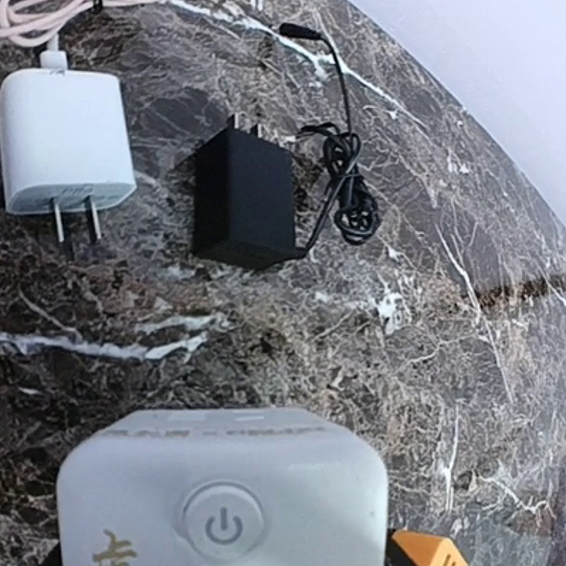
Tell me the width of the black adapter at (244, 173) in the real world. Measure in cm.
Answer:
4.0 centimetres
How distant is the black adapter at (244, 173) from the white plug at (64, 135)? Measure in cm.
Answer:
7.1 centimetres
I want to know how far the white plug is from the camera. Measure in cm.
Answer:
13.9 centimetres
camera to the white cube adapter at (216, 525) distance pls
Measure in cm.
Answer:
7.1 centimetres
